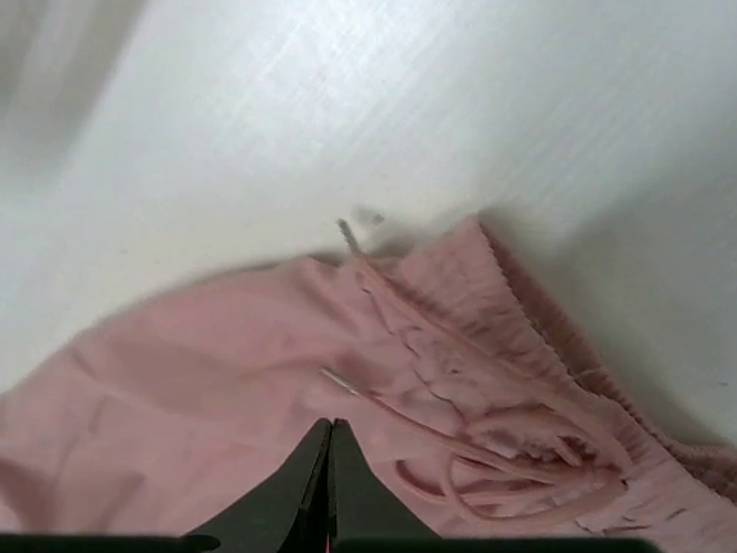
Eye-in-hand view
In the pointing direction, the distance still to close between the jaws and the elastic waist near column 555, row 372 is 0.048 metres.
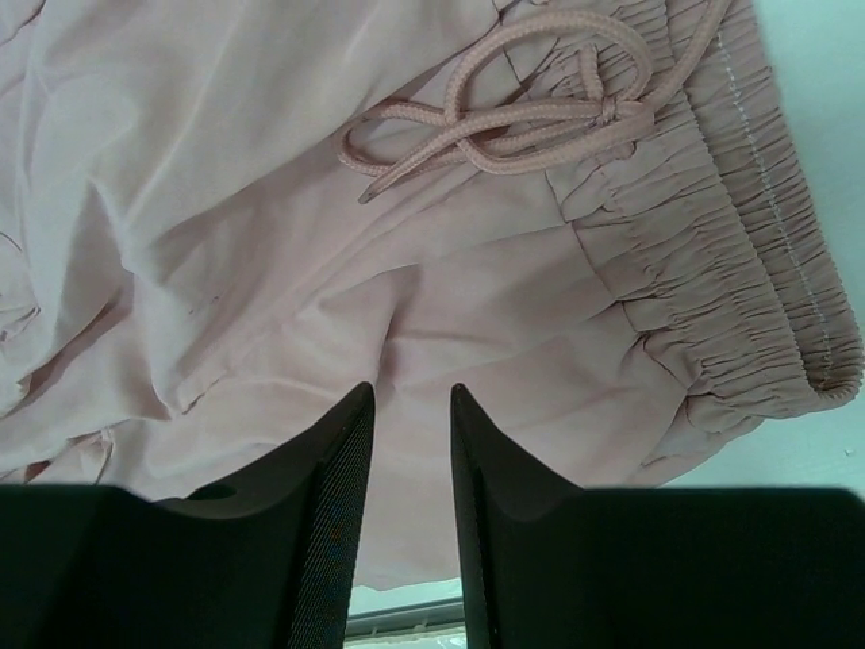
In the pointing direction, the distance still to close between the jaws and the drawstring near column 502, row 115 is 0.068 metres.
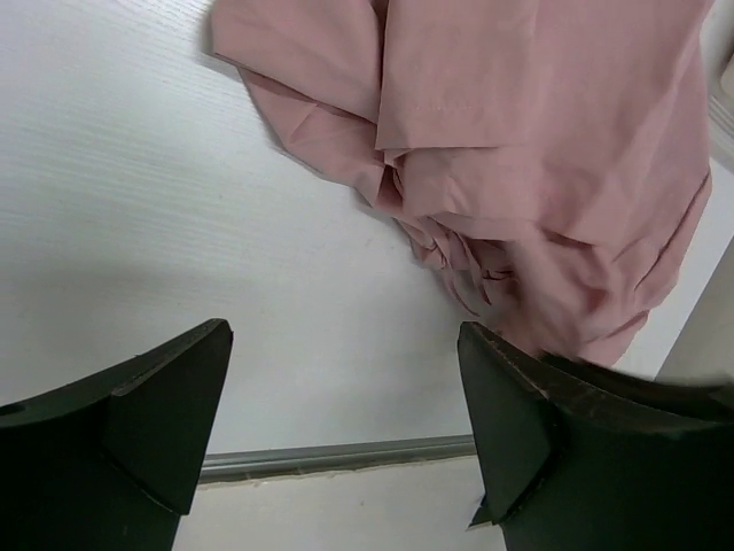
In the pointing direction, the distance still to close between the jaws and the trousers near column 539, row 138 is 0.165 metres.
